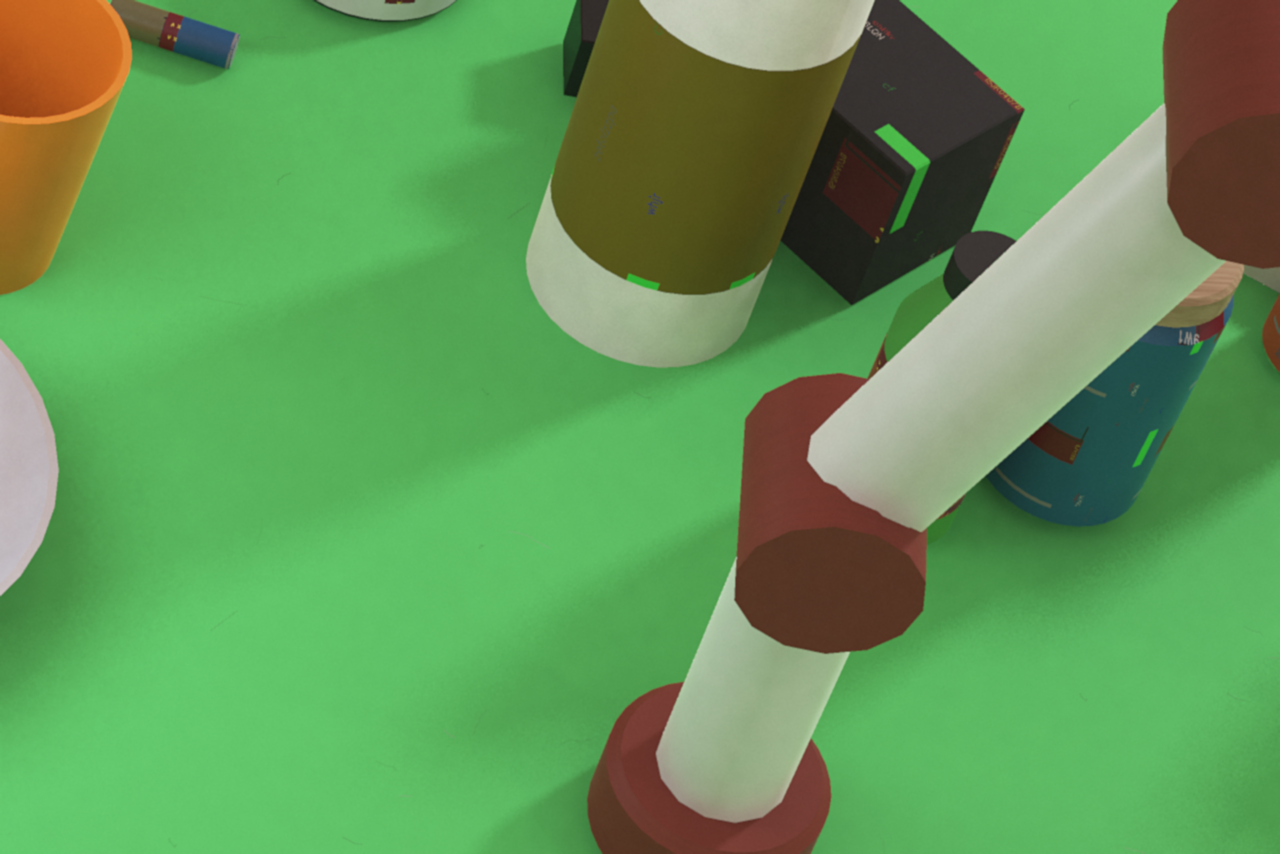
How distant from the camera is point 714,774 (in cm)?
138.7

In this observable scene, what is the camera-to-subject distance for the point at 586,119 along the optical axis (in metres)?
1.529

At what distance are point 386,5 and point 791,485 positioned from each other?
16.92 inches

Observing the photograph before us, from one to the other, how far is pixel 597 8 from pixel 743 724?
394 mm

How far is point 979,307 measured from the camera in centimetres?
124.5

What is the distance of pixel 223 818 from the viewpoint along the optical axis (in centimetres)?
139.7

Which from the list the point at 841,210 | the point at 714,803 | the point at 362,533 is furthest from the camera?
the point at 841,210

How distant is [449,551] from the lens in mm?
1497

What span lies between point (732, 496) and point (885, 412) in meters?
0.279

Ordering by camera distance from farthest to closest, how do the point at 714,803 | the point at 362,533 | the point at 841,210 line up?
the point at 841,210
the point at 362,533
the point at 714,803

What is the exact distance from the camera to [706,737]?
1378mm

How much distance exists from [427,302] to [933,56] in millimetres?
219

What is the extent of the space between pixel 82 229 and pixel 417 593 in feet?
0.643

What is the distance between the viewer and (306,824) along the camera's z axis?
140.3 centimetres

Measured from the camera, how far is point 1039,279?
4.020 ft

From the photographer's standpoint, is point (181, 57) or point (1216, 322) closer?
point (1216, 322)

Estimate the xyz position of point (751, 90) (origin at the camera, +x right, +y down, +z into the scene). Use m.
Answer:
(0.039, -0.117, 1.477)

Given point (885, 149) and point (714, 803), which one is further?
point (885, 149)

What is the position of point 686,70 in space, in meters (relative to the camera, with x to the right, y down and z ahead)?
(0.016, -0.123, 1.476)

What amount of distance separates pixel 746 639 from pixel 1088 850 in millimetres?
201

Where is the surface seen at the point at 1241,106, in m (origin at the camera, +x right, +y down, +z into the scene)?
(0.163, -0.087, 1.151)

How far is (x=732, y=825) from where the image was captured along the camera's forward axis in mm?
1402
